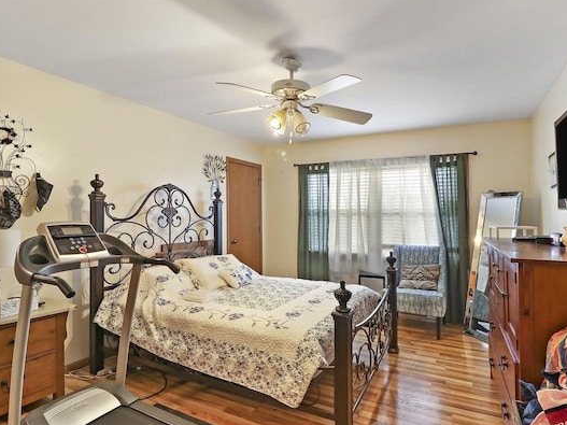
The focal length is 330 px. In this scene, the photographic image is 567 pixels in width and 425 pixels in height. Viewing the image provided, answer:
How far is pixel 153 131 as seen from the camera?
3786mm

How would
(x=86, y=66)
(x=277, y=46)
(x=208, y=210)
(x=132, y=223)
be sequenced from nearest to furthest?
(x=277, y=46) < (x=86, y=66) < (x=132, y=223) < (x=208, y=210)

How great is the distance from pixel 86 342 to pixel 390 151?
4.25m

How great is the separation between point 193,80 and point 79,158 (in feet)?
4.22

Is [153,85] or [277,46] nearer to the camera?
[277,46]

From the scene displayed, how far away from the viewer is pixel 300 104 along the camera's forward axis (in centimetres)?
259

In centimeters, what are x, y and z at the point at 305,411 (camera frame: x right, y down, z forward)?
(14, 127, 211)

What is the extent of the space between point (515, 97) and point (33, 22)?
403cm

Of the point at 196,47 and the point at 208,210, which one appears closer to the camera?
the point at 196,47

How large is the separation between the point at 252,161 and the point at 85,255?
3.76 metres

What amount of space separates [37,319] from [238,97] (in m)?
2.47

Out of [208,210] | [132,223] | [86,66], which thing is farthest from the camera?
[208,210]

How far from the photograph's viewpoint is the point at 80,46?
240 centimetres

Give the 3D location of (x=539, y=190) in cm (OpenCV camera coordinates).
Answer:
(291, -25, 356)

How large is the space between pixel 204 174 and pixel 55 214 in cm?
180

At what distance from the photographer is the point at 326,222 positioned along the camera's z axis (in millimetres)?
5103

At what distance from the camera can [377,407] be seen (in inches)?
96.0

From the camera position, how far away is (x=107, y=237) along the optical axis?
2091 millimetres

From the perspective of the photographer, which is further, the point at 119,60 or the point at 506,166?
the point at 506,166

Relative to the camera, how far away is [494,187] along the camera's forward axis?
409 cm

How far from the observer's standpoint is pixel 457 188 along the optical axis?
4.23m

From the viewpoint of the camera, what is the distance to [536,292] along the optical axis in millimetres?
1366

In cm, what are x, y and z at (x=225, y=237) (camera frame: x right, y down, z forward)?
(-82, 35, 476)
